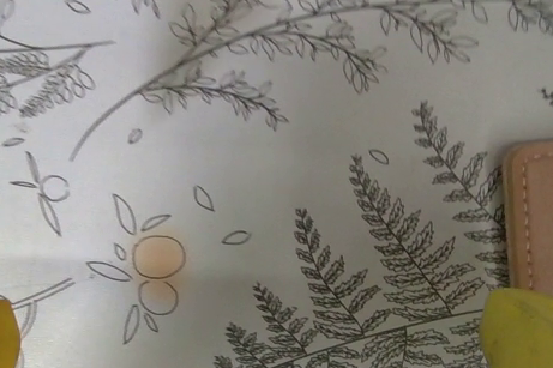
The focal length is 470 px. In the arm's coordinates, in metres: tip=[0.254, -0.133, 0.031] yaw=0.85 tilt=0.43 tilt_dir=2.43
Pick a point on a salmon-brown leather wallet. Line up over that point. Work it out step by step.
Salmon-brown leather wallet: at (542, 170)
Spot straight below the gripper: (248, 286)
Error right in the image ≈ 0.071 m
Error up in the image ≈ 0.027 m
Image right, in the arm's axes = (cos(yaw), sin(yaw)) = (cos(0.85), sin(0.85)) = (0.660, 0.751)
Image up, in the arm's axes = (-sin(yaw), cos(yaw)) = (-0.751, 0.660)
Move = error right · image right + error up · image up = 0.071 · (0.660, 0.751) + 0.027 · (-0.751, 0.660) = (0.027, 0.071) m
Goal = tip + move = (0.254, -0.133) + (0.027, 0.071) = (0.281, -0.062) m
Length of the move = √(0.027² + 0.071²) = 0.076 m
Already lined up (within 0.02 m)? 0.076 ≥ 0.02, so no
